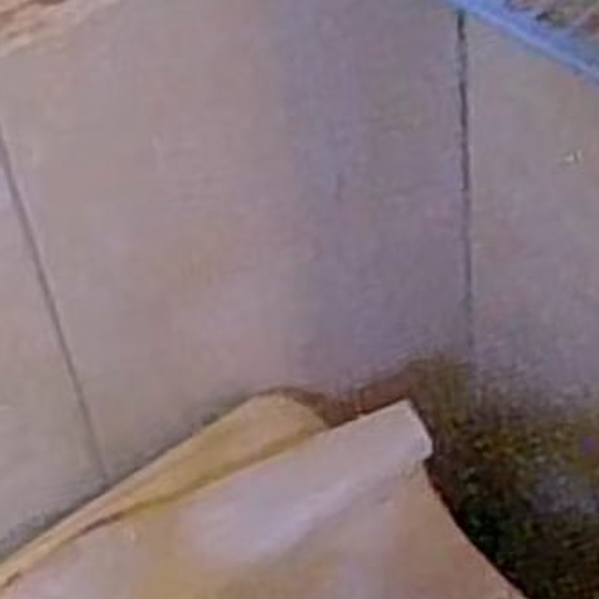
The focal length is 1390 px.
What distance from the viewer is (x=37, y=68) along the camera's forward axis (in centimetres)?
55.3

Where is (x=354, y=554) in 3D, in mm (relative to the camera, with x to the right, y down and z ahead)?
(25, 113, 633)

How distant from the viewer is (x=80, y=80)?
1.862ft

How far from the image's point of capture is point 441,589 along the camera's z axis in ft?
2.100

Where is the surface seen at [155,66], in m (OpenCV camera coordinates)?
(-0.061, -0.099, 0.585)

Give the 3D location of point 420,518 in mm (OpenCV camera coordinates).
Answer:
(54, 98, 637)

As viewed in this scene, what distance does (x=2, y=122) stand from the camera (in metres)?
0.553

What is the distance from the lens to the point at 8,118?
1.818 ft

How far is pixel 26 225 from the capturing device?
0.583m

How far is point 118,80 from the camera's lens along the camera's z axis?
57.8cm

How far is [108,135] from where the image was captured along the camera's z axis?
0.586m

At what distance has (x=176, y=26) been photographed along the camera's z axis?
1.903 ft
